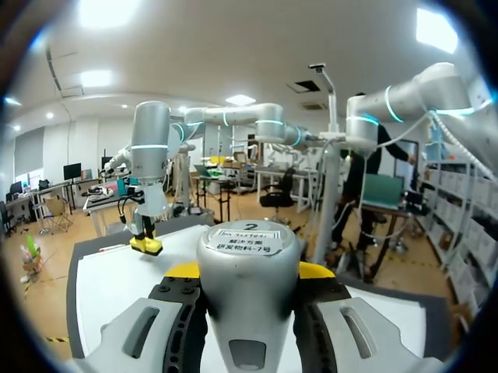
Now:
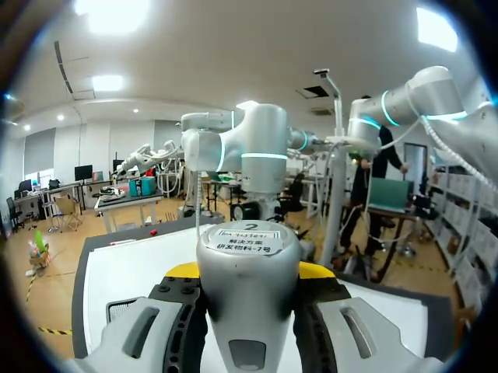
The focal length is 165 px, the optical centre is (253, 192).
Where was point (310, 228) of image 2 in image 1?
[304, 224]
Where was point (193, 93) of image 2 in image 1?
[182, 87]
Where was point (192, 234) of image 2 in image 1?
[183, 236]
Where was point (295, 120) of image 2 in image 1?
[285, 115]
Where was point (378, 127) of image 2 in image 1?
[377, 124]
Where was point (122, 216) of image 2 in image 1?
[111, 214]
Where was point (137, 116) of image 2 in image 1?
[125, 111]
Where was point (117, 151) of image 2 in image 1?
[106, 148]
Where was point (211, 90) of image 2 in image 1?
[200, 84]
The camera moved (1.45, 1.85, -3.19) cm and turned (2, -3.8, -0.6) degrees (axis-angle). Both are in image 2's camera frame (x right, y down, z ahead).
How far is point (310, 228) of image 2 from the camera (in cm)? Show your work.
In image 1: (304, 224)
Lens distortion: small
Without the rotation = (304, 224) rotated by (-2, 3.8, 0.6) degrees = (316, 231)
Disparity in x = 316 - 310 = 6 px, too small to triangulate
Estimated depth: about 255.0 cm
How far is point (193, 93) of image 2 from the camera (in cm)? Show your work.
In image 1: (182, 87)
Lens distortion: too large to triangulate
Estimated depth: about 304.3 cm
